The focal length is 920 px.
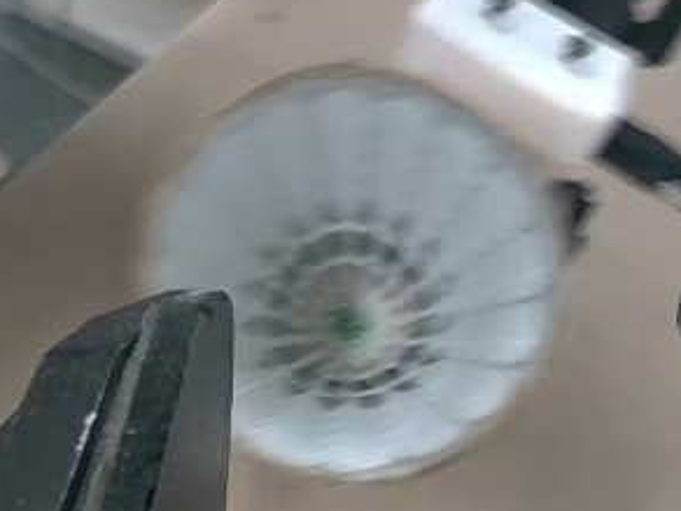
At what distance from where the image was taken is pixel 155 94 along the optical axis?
1.134 feet

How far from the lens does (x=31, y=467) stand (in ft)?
0.212

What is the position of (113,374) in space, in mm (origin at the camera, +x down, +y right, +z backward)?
(10, -18, -74)

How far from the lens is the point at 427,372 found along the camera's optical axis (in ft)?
0.674

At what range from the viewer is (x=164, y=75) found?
0.353m

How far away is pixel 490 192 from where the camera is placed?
19.4 cm

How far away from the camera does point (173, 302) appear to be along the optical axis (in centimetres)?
8.5

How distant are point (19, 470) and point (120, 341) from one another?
0.053 ft

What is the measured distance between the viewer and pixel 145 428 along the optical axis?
0.226ft

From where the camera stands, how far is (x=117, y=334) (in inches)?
3.12

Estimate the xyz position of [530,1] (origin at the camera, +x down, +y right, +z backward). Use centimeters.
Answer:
(-6.3, 4.7, -22.2)

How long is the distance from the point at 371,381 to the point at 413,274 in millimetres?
27

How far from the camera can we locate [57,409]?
7.0 cm

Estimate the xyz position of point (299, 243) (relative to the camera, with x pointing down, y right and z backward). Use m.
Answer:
(-0.003, -0.009, -0.206)

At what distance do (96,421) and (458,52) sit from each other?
15.5 centimetres
